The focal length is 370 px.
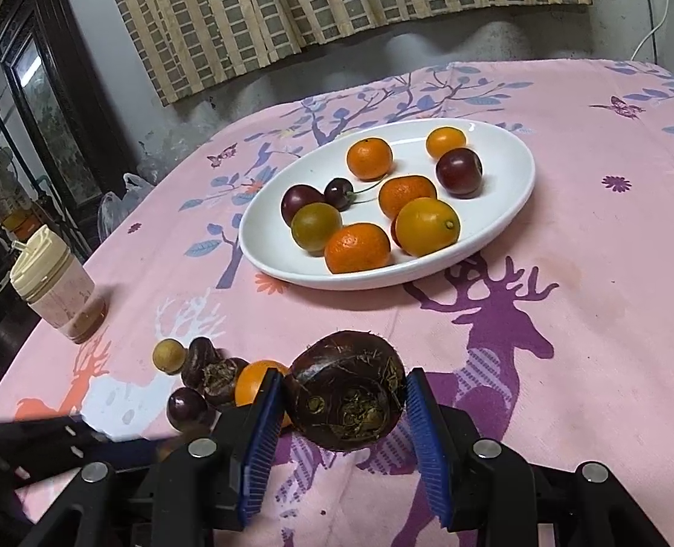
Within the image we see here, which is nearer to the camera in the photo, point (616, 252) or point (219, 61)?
point (616, 252)

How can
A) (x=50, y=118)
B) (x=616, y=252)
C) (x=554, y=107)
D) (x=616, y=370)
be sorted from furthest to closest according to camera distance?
(x=50, y=118) > (x=554, y=107) > (x=616, y=252) > (x=616, y=370)

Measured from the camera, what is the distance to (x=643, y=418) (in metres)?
0.119

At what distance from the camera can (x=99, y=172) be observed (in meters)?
1.348

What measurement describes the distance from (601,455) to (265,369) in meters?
0.173

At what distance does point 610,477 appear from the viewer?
0.189 feet

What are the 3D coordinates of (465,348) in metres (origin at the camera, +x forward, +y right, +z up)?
(0.191, 0.070, -0.040)

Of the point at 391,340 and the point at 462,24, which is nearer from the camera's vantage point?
the point at 391,340

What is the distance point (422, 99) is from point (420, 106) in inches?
1.12

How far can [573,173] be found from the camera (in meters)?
0.265

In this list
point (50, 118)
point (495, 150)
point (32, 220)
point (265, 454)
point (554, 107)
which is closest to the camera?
point (265, 454)

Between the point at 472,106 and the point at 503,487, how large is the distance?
473 millimetres

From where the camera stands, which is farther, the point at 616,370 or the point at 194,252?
the point at 194,252

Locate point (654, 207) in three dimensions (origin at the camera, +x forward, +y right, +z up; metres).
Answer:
(0.200, 0.237, 0.052)

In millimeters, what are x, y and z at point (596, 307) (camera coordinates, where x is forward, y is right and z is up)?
(173, 146, -18)

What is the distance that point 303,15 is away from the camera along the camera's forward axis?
0.821 meters

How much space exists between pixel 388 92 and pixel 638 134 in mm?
385

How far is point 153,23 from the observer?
38.92 inches

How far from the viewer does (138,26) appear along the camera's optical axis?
0.979 metres

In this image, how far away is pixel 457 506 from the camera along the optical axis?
0.206 feet

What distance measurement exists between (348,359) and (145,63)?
1.437 m

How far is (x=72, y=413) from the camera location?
0.264 metres

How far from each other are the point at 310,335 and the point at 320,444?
0.126 m
